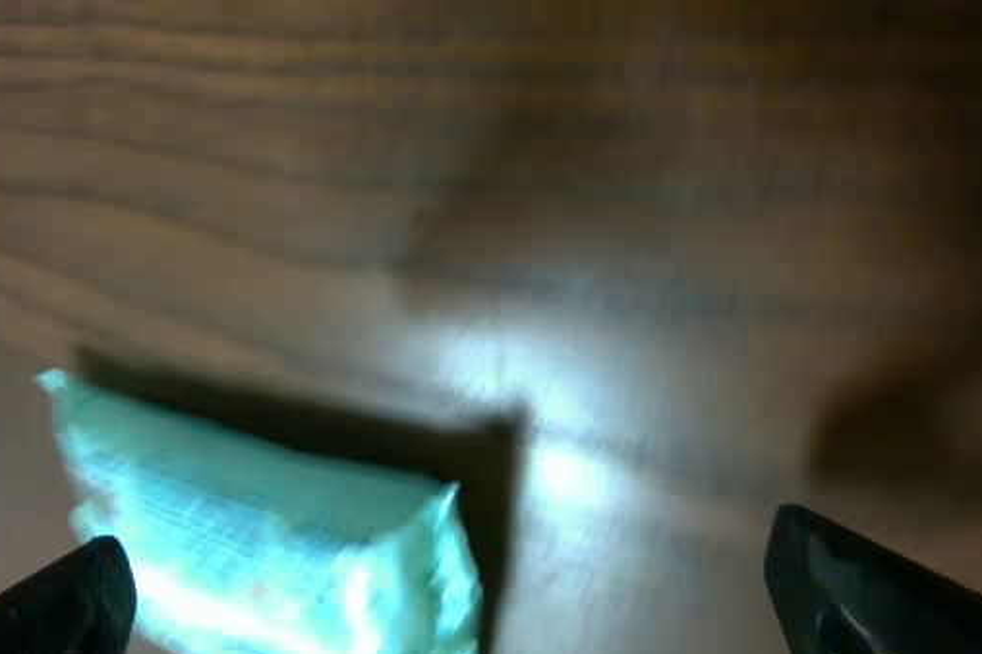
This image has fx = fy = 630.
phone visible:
Nope.
blurred green packet pixel:
x=275, y=552
